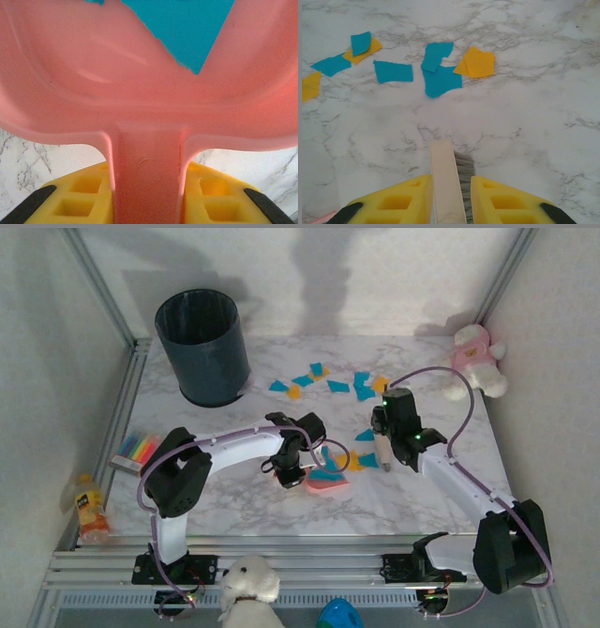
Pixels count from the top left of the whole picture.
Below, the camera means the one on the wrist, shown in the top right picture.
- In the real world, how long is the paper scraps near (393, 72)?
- 64 millimeters
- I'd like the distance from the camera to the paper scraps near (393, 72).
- 313 millimeters
